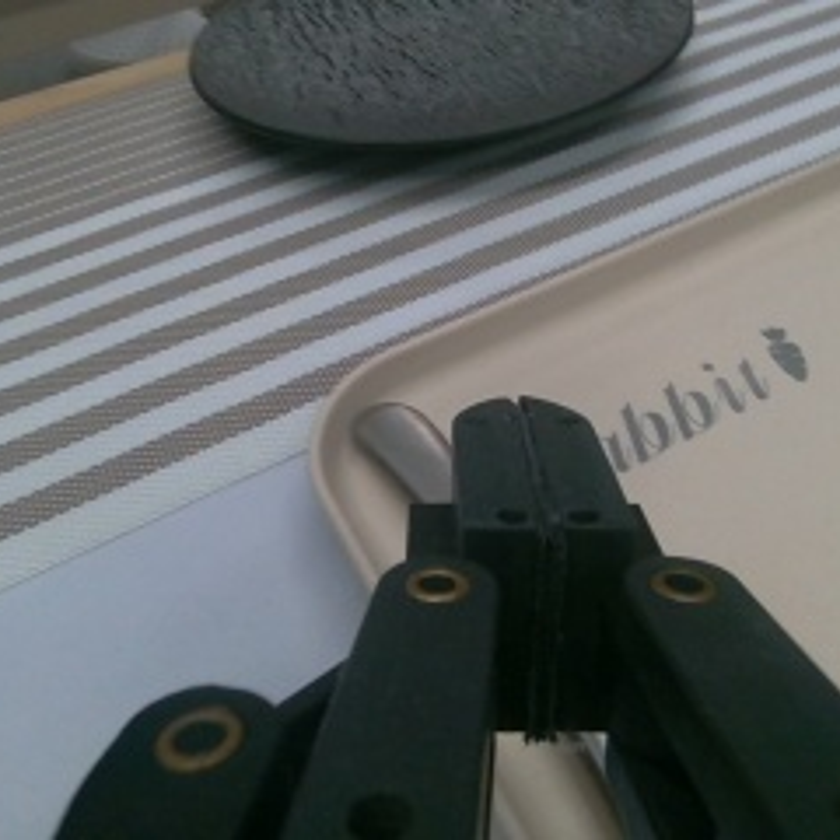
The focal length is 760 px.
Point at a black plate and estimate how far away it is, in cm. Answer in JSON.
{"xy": [372, 75], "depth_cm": 31.6}
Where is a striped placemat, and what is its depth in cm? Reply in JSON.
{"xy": [194, 267], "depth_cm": 25.1}
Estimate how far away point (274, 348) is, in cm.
22.1
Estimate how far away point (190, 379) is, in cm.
21.5
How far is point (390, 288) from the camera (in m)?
0.23
